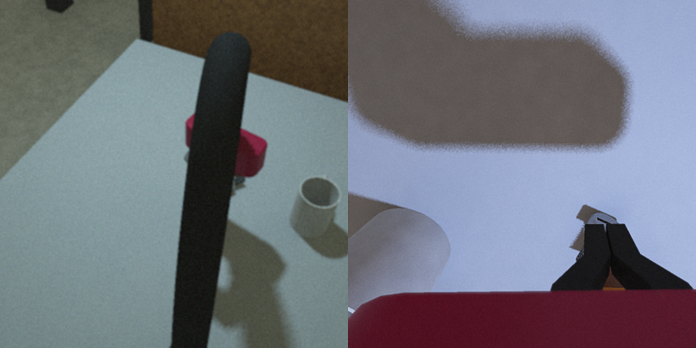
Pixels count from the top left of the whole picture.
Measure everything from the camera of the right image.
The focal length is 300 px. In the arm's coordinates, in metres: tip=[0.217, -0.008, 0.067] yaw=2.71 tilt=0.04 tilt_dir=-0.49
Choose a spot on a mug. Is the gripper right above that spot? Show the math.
Mug: at (387, 260)
Spot straight below the gripper: (591, 156)
Error right in the image ≈ -0.143 m
Error up in the image ≈ -0.055 m
Image right, in the arm's axes = (cos(yaw), sin(yaw)) = (cos(2.71), sin(2.71)) = (-0.908, 0.418)
Image up, in the arm's axes = (-sin(yaw), cos(yaw)) = (-0.418, -0.908)
Move = error right · image right + error up · image up = -0.143 · (-0.908, 0.418) + (-0.055) · (-0.418, -0.908) = (0.153, -0.010) m
Goal = tip + move = (0.217, -0.008) + (0.153, -0.010) = (0.370, -0.018) m
Distance to move = √(0.153² + (-0.010)²) = 0.153 m
Lined up (within 0.02 m)? 0.153 ≥ 0.02, so no
